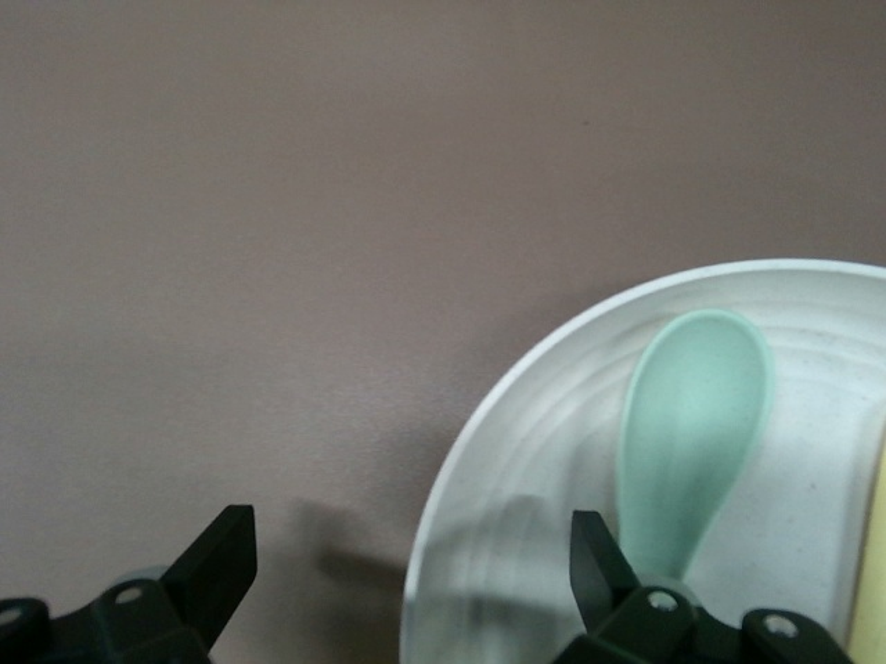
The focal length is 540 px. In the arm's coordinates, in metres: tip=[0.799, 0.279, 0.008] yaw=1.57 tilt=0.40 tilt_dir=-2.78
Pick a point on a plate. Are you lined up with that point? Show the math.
Plate: at (499, 472)
Going straight down, the gripper lands at: (413, 540)
Offset right in the image ≈ 0.027 m
Offset up in the image ≈ 0.020 m
Image right, in the arm's axes = (cos(yaw), sin(yaw)) = (cos(1.57), sin(1.57)) = (0.001, 1.000)
Image up, in the arm's axes = (-sin(yaw), cos(yaw)) = (-1.000, 0.001)
Move = offset right * image right + offset up * image up = 0.027 * (0.001, 1.000) + 0.020 * (-1.000, 0.001) = (-0.020, 0.027) m
New position = tip + move = (0.799, 0.279) + (-0.020, 0.027) = (0.779, 0.306) m
Distance to move = sqrt((-0.020)^2 + 0.027^2) = 0.034 m
Lined up (within 0.02 m)? 0.034 >= 0.02, so no
